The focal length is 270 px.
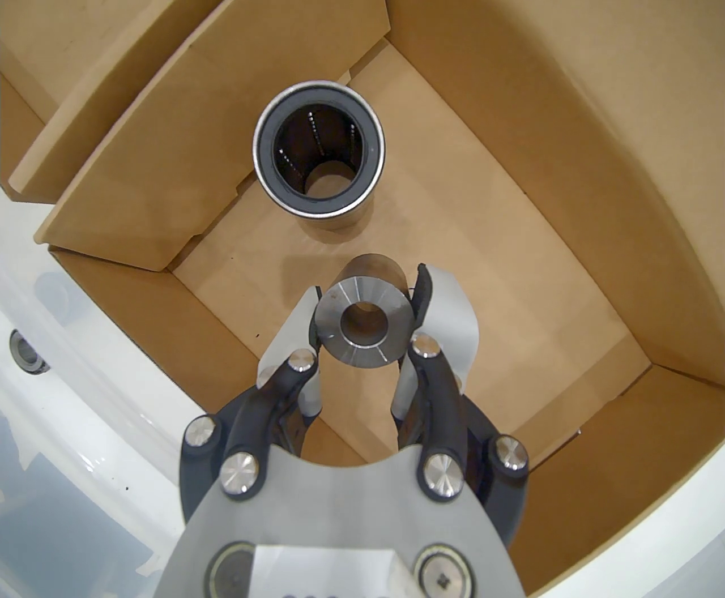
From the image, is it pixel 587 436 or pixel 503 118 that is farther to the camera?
pixel 587 436

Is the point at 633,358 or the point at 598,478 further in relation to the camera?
the point at 633,358

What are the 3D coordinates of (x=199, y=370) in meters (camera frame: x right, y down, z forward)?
(-0.079, 0.044, 0.139)

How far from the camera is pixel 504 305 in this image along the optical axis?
0.570ft

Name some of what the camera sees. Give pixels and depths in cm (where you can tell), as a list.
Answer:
- linear bearing (318,165)
- short steel sleeve (362,328): 11.3 cm

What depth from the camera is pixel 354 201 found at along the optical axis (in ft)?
0.342

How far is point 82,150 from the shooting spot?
0.113 metres

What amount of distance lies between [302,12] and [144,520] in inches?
14.76

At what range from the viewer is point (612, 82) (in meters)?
0.087

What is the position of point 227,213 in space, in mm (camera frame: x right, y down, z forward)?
(-80, -46, 172)

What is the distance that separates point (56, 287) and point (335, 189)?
0.211 meters

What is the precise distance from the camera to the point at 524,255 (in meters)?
0.168

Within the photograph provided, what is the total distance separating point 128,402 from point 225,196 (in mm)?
175

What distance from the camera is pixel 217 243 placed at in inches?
6.90

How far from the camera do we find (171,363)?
127 millimetres

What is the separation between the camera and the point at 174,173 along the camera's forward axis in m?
0.132

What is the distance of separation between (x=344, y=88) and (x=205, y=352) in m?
0.147

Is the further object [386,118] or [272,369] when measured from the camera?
[386,118]
